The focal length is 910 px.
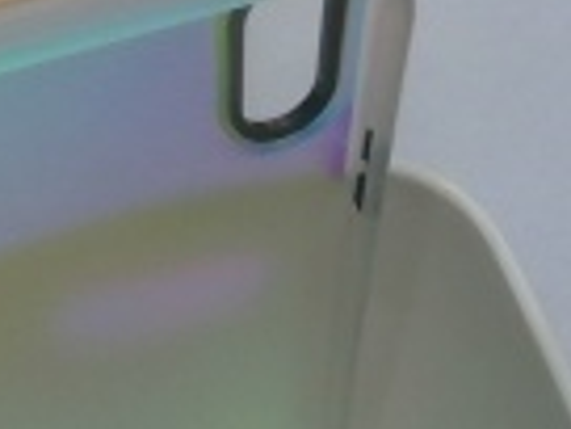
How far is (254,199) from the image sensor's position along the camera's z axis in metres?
0.14

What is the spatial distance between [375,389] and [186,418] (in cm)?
4.2

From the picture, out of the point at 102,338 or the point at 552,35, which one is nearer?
the point at 102,338

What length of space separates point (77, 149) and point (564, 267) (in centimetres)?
17.6

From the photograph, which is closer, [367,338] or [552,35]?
[367,338]

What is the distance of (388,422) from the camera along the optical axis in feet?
0.63

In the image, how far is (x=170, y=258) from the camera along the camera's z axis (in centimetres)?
13.6

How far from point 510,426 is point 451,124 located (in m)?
0.13

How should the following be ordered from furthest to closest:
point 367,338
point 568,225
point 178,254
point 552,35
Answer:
point 552,35 → point 568,225 → point 367,338 → point 178,254

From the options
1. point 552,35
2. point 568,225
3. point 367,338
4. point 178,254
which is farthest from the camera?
point 552,35

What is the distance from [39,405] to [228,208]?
0.153 ft

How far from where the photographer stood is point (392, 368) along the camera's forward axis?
0.18 m

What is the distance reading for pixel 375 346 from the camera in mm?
182

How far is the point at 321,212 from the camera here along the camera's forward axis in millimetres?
145

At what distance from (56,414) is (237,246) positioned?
0.04 m

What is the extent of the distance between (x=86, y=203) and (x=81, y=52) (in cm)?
2.6

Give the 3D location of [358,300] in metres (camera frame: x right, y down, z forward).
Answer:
(0.012, 0.015, 0.167)

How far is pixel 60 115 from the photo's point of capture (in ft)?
0.35

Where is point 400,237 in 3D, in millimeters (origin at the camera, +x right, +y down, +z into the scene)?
(18, 3, 156)

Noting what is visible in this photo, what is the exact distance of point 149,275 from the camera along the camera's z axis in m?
0.14

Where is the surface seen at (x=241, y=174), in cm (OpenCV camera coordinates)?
(-0.7, -0.6, 13.0)

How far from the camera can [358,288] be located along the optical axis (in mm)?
164
